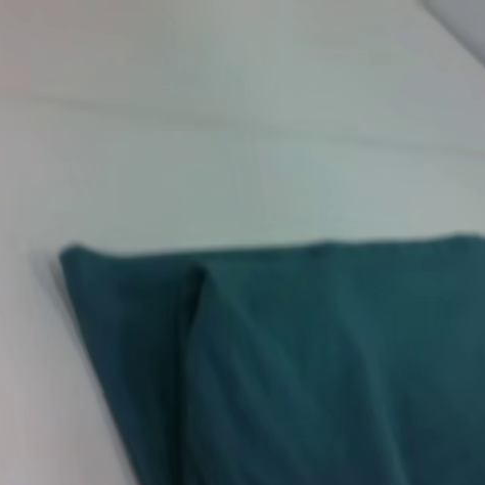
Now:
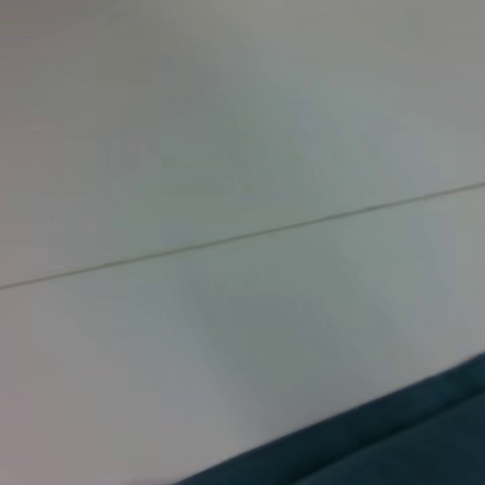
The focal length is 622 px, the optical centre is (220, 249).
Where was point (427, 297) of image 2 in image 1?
[299, 194]
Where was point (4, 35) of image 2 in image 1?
out of view
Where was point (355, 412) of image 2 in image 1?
[238, 247]
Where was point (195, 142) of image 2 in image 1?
[141, 35]
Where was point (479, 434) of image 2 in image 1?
[316, 279]
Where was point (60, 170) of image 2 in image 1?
[25, 19]
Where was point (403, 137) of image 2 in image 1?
[303, 86]
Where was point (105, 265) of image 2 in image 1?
[61, 102]
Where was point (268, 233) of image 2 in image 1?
[192, 120]
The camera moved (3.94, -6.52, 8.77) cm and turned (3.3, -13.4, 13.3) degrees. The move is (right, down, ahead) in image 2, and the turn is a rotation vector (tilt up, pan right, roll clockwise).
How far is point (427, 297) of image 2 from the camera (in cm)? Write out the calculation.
Same point in image 1: (299, 194)
Lens distortion: small
Corrected for the turn = (299, 194) rotated by (-3.3, 13.4, -13.3) degrees = (440, 193)
Parallax in y = 193 - 297 = -104 px
Pixels from centre = 193 - 249 = -56 px
Depth = (focal length · move down - pixels from centre · move ahead) / parallax = (622 · (-6.52) - (-56) · 8.77) / (-104) = (-4055.44 - (-491.12)) / (-104) = -3564.32 / (-104) = 34.3 cm
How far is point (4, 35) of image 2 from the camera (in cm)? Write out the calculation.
Same point in image 1: out of view, so can't triangulate
Depth by eye ≈ 54.7 cm
